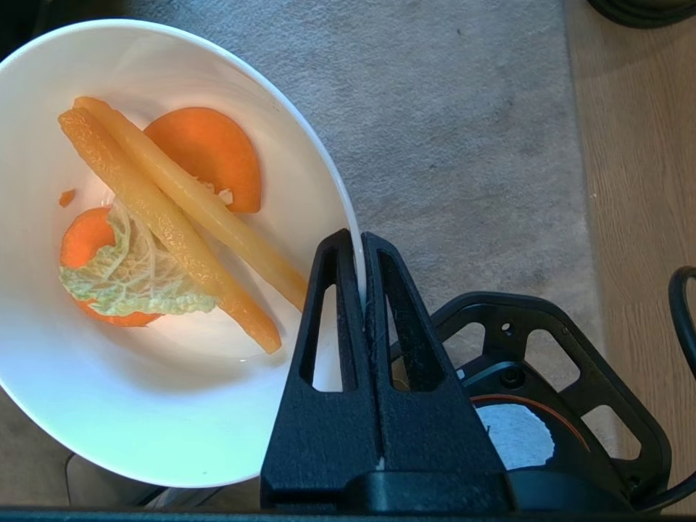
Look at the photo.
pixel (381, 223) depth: 73.2 centimetres
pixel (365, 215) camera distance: 72.5 centimetres
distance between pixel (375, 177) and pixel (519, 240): 24.7 centimetres
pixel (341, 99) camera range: 68.9 centimetres
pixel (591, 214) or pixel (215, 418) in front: pixel (215, 418)
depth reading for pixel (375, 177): 71.5 centimetres
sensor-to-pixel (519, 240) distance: 74.5 centimetres
